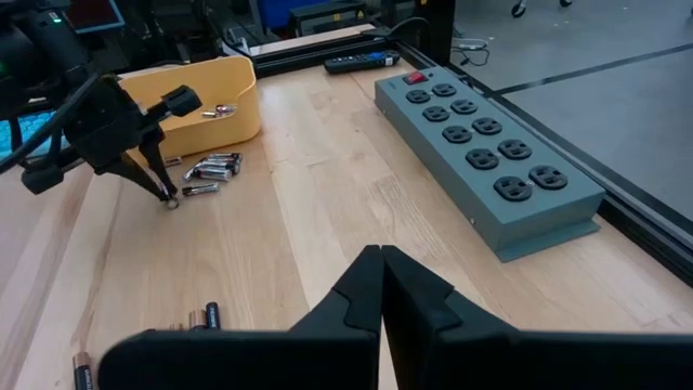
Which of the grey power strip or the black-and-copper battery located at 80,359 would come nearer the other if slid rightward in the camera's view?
The black-and-copper battery.
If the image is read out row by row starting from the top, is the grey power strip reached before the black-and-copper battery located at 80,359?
Yes.
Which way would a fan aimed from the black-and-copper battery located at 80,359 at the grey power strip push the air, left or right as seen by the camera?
Right.
